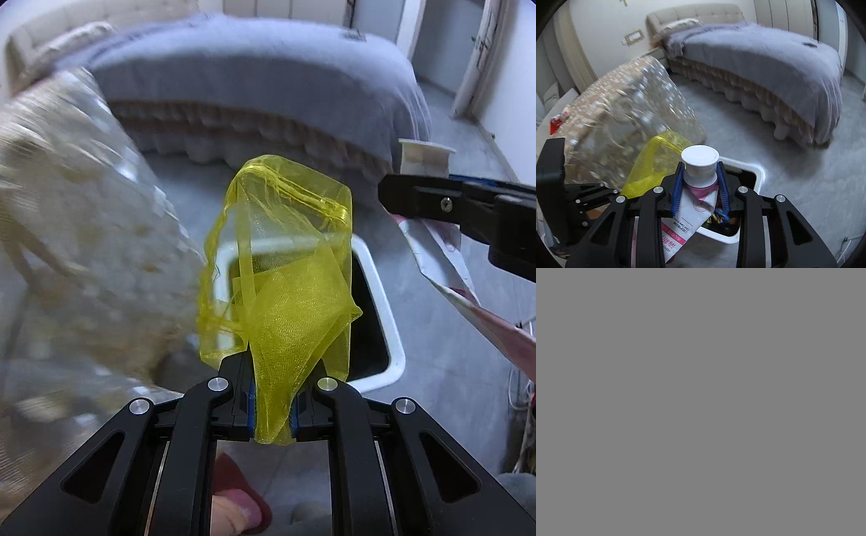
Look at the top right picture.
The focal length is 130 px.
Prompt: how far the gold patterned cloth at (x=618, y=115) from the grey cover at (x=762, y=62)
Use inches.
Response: 23.8 in

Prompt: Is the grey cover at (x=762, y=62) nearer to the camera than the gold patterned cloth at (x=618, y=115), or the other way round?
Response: The gold patterned cloth

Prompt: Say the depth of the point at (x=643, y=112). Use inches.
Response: 9.1 in

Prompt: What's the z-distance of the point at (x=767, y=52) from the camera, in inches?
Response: 16.9 in

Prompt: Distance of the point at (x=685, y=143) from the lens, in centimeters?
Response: 16.4 cm

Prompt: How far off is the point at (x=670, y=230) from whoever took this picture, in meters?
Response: 0.084 m

